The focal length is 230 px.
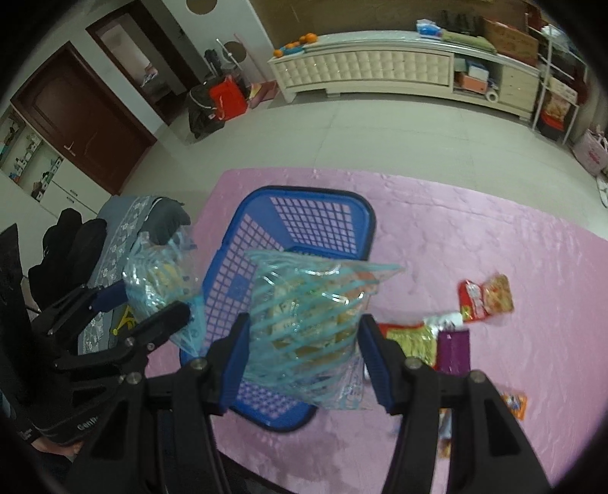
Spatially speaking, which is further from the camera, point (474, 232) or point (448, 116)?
point (448, 116)

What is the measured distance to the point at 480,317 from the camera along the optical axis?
9.64 inches

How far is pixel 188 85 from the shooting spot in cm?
236.7

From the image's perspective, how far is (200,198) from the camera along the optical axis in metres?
1.248

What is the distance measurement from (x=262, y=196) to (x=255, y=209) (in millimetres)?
23

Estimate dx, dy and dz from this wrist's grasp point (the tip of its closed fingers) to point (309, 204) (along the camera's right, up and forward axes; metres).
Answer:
(0.004, 0.103, 0.146)

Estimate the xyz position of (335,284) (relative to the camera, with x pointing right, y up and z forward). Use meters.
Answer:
(0.013, -0.011, 0.098)

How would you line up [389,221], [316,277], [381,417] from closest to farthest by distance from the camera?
[316,277], [381,417], [389,221]

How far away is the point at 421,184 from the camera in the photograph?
0.353 m

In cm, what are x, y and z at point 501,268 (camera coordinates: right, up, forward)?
(29.4, -1.3, 25.7)

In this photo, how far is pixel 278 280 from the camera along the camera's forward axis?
110mm

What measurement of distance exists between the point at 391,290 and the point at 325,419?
20.2cm

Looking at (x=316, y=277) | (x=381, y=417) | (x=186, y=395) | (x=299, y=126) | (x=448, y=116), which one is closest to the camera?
(x=186, y=395)

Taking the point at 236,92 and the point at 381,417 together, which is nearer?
the point at 381,417

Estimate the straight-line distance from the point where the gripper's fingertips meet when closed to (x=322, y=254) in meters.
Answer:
0.233

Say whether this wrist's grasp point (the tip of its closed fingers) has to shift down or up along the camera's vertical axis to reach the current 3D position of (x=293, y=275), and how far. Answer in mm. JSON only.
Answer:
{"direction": "up", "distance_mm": 29}

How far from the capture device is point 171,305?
120 mm

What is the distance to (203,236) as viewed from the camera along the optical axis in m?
0.464

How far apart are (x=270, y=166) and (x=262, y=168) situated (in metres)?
0.720

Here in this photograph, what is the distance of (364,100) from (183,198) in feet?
4.239

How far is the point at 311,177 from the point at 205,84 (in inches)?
65.65

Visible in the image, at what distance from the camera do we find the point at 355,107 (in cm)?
114.1

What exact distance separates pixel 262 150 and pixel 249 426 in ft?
4.294

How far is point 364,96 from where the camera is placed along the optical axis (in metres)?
1.167

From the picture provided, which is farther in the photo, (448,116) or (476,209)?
(448,116)

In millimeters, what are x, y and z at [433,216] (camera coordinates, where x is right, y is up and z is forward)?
(204, 69, 326)

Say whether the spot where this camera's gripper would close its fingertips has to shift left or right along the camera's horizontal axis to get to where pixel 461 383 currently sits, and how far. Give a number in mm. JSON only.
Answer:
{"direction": "right", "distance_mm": 57}
